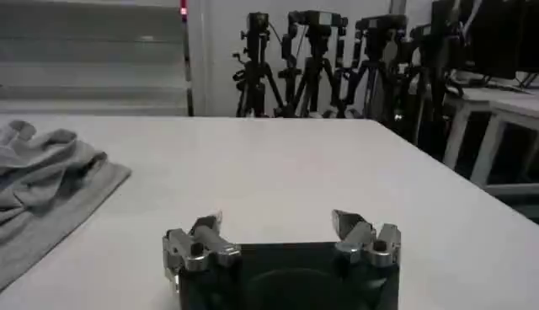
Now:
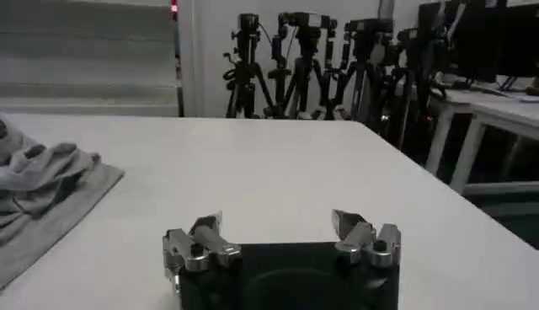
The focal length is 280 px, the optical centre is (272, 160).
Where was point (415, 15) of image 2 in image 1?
[428, 12]
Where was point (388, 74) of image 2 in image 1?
[401, 73]
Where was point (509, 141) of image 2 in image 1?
[529, 141]
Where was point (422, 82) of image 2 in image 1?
[437, 80]
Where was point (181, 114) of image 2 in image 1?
[190, 115]
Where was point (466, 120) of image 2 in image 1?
[484, 118]
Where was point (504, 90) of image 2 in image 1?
[523, 87]
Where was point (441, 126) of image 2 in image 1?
[457, 125]
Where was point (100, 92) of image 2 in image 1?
[111, 94]
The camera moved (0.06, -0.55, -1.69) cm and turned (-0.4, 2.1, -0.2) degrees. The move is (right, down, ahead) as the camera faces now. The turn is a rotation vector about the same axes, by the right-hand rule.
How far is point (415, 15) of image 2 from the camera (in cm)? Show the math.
Match in image 1: (428, 12)
Lens distortion: small
Without the rotation = (428, 12) rotated by (0.4, -2.1, 0.2) degrees = (416, 13)
Disparity in y = 13 - 15 = -2 px, too small to triangulate
Depth by eye: about 166.5 cm
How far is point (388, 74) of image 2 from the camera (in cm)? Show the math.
Match in image 1: (401, 73)
Lens distortion: small
Without the rotation = (401, 73) rotated by (0.4, -2.1, 0.2) degrees = (389, 73)
Disparity in x = 389 - 388 = 1 px, too small to triangulate
Depth by eye: about 125.4 cm
